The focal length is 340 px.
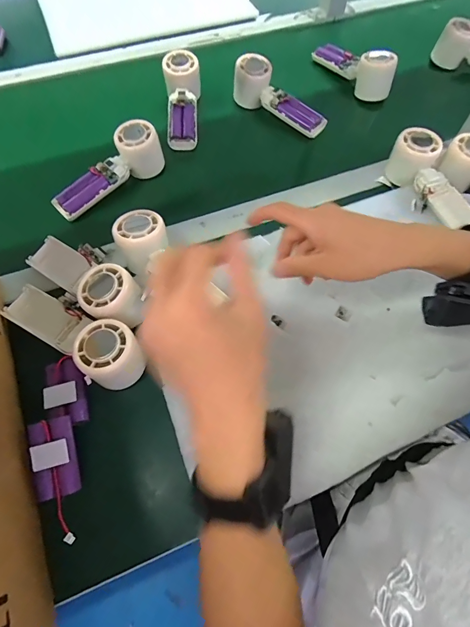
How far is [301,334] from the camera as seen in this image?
372 millimetres

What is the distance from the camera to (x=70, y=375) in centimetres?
34.1

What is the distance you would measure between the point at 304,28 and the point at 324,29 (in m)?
0.040

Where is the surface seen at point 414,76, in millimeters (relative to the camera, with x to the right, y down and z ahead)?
(315, -414, 601)

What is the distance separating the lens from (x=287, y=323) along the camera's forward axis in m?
0.378

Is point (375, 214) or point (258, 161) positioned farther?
point (258, 161)

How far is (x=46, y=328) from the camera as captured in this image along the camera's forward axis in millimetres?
361

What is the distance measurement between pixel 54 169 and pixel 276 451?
578 mm

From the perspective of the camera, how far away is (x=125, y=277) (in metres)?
0.349

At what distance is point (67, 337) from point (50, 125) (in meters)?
0.705

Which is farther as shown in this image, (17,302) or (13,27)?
(13,27)

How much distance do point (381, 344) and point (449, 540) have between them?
0.654ft

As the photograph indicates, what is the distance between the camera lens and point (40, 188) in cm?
58.7

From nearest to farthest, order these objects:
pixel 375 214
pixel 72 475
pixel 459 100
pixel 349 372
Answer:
1. pixel 72 475
2. pixel 349 372
3. pixel 375 214
4. pixel 459 100

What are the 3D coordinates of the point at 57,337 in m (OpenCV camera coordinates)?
(-0.182, 0.025, 0.353)

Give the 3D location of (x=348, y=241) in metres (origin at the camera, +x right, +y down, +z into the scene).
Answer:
(0.099, -0.063, 0.300)

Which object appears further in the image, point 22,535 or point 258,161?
point 258,161

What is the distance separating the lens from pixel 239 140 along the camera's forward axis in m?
0.687

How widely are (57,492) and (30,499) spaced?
2.0 cm

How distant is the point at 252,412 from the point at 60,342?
0.233 metres

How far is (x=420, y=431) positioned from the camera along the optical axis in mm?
325

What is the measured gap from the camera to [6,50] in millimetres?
662

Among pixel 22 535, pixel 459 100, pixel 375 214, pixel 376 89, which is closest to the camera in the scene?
pixel 22 535
